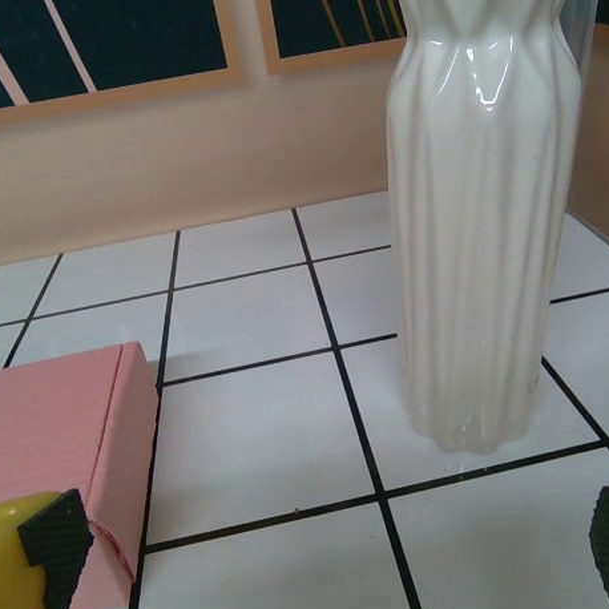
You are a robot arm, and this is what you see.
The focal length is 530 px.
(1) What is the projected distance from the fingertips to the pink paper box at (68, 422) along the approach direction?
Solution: 10.4 cm ahead.
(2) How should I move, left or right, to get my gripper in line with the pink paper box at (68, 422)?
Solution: Left, I think.
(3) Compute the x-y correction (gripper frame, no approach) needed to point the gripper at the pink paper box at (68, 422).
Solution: Shift 10.8 cm left and 5.8 cm down.
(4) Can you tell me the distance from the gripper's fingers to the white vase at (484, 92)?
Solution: I estimate 11.6 cm.
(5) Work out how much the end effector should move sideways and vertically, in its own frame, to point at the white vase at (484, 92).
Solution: Shift 4.0 cm right and 6.6 cm up.
